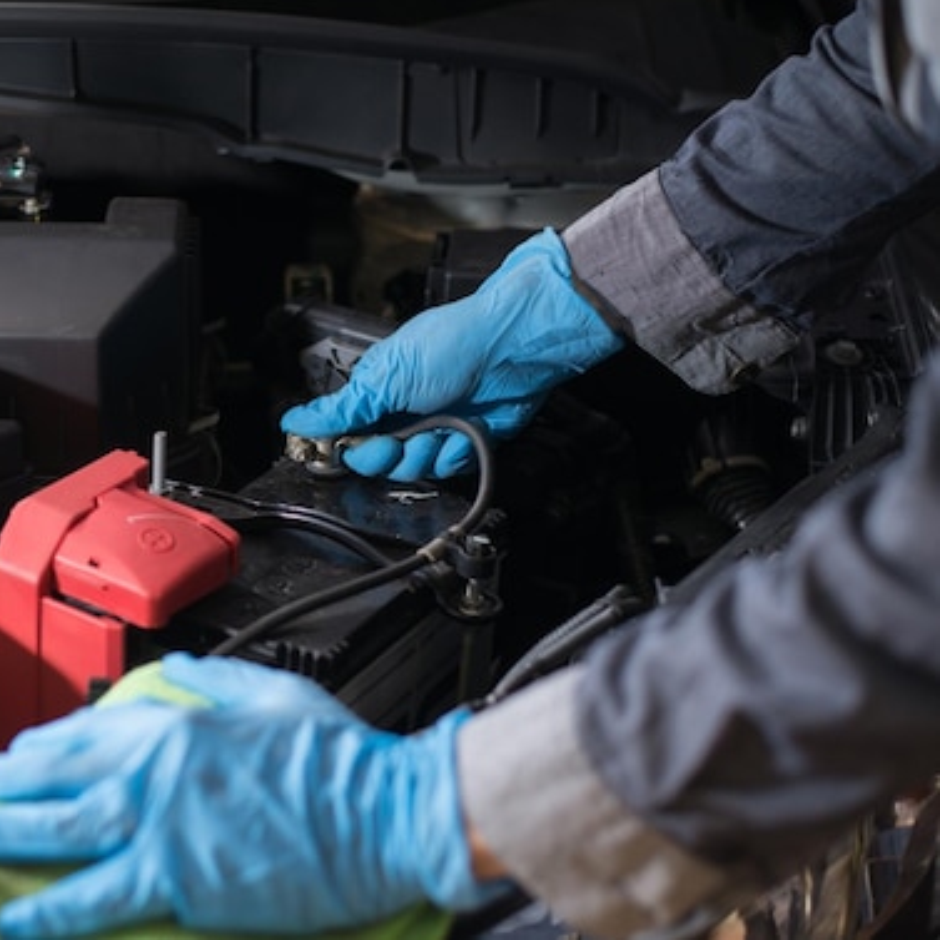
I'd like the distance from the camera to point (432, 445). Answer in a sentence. In camera coordinates, point (432, 445) has a depth of 1.24 meters.
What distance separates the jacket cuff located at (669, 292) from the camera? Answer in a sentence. The distance between the lens and the jacket cuff located at (669, 292) is 1.25 meters.
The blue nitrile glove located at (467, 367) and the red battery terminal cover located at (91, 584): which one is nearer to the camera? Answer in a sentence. The nearer to the camera, of the blue nitrile glove located at (467, 367) and the red battery terminal cover located at (91, 584), is the red battery terminal cover.
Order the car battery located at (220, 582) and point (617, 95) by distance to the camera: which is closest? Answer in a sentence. Of the car battery located at (220, 582) and point (617, 95), the one in front from the camera's view is the car battery located at (220, 582).
